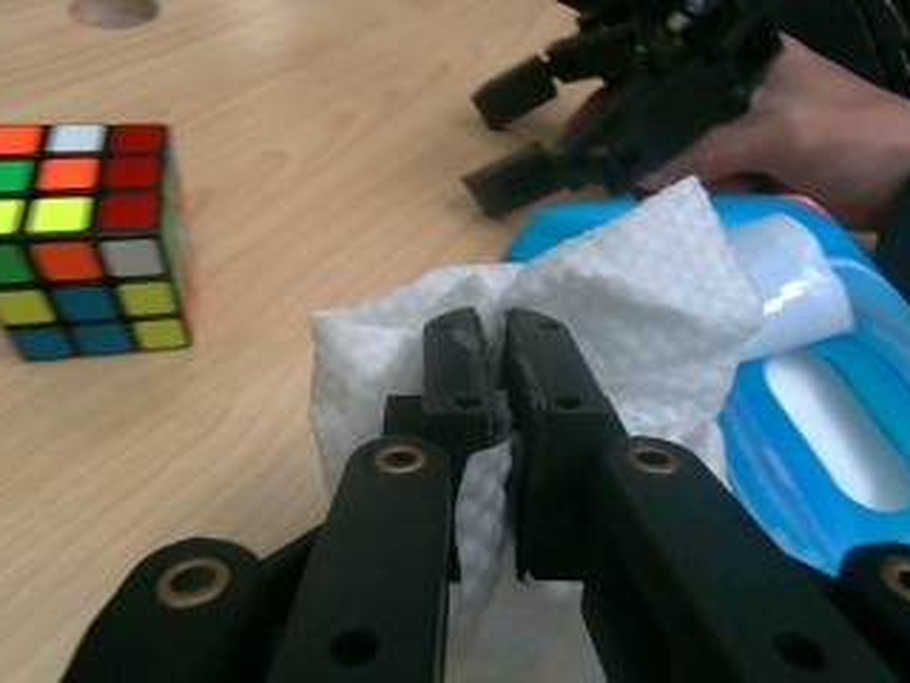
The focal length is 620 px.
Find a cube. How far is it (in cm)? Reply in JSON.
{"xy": [69, 234], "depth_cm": 17.5}
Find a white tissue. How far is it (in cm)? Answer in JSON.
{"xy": [644, 283], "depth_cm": 10.6}
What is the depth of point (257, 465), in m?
0.199
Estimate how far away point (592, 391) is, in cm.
8.1
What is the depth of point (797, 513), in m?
0.140
